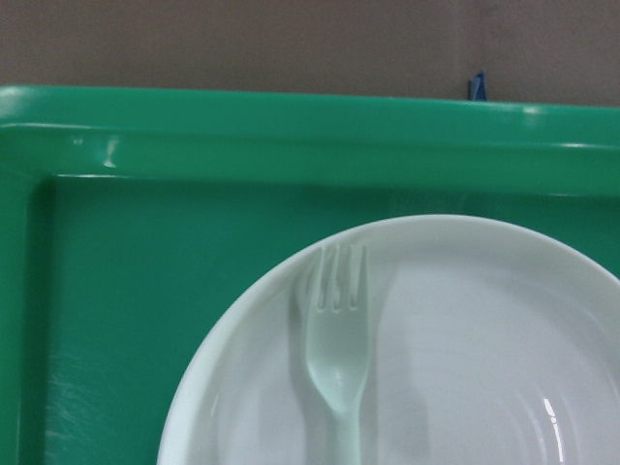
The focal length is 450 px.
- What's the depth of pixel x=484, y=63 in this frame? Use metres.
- roughly 0.175 meters
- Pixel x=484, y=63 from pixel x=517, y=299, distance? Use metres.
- roughly 0.091 meters
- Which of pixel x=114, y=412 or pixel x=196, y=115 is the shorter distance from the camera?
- pixel x=196, y=115
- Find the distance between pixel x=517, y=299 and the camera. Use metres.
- roughly 0.163 meters
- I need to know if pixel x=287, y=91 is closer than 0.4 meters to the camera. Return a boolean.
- true
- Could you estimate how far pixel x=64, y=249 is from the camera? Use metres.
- roughly 0.168 meters
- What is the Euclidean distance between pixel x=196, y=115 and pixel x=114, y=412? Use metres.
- roughly 0.113 meters
